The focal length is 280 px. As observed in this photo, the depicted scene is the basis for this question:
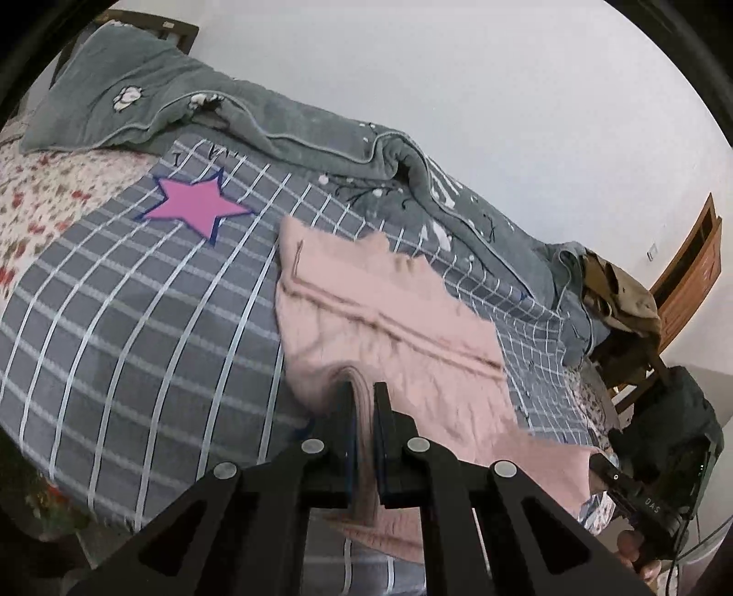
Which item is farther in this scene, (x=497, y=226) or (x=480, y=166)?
(x=480, y=166)

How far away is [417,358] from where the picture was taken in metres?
0.332

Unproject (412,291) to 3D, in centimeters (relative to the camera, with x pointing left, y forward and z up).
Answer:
(-8.2, 45.0, 4.3)

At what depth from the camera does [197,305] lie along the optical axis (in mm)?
224

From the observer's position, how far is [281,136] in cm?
42.8

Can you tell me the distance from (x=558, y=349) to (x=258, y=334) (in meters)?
0.773

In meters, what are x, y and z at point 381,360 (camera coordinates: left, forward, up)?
(-0.020, 0.294, -0.043)

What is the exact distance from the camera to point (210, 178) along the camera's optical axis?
368 millimetres

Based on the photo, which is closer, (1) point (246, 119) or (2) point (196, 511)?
(2) point (196, 511)

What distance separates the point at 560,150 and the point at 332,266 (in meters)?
1.039

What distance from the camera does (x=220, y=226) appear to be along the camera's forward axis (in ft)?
1.052

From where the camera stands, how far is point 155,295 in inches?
8.00

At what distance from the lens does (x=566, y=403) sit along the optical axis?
52.7cm

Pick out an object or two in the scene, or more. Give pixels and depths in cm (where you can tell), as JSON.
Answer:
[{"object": "white wall", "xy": [505, 91]}, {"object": "soft pink knitted garment", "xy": [389, 316], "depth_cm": 33.9}, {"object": "floral sheet", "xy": [45, 192]}, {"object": "rumpled grey-green quilt", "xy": [320, 133], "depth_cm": 48.0}, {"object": "matching grey-green pillow", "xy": [119, 91]}]

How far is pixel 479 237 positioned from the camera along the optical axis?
606 mm

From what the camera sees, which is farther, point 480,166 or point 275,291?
point 480,166

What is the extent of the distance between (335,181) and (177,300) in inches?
15.68

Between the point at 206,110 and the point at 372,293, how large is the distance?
0.450 meters
